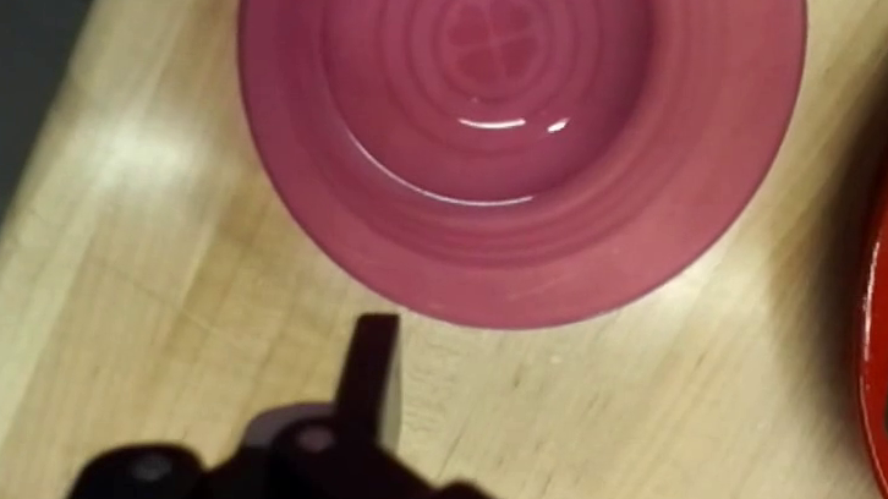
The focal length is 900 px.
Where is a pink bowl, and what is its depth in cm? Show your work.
Location: (526, 0)
Edges: (242, 70), (800, 70)
Size in pixels = 800 − 242 = 558 px
Actual size ≈ 12.5 cm
Distance = focal length × actual size ÷ size in pixels = 900 × 12.5 ÷ 558 = 20.2 cm
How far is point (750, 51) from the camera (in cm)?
21.2
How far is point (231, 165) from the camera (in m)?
0.220
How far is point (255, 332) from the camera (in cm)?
23.4
